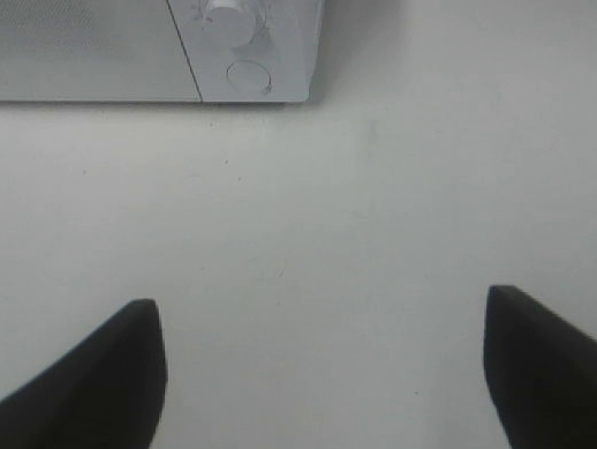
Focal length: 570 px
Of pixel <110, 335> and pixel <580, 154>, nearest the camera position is pixel <110, 335>.
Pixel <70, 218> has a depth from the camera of 46.2 cm.
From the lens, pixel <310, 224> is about 42.9 cm away.
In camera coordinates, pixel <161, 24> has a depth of 41.6 cm.
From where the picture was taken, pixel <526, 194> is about 41.3 cm away.
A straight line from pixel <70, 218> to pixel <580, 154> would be 39.3 cm long.
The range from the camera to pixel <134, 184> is 47.0 cm.
